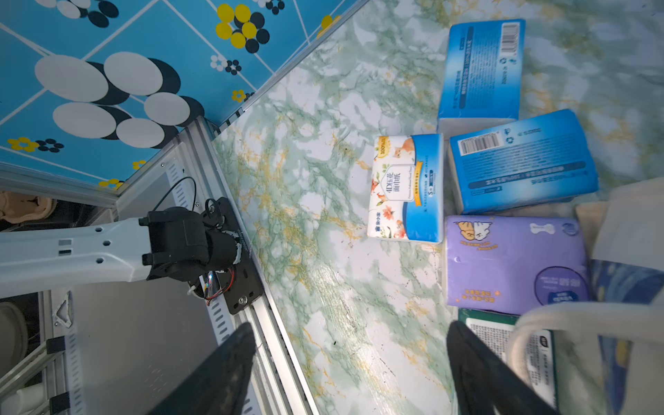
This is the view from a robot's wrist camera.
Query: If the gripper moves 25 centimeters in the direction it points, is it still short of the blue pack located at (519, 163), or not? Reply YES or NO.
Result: NO
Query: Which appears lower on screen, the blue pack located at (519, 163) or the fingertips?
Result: the fingertips
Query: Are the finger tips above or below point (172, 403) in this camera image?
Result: above
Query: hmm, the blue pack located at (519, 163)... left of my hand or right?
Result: right
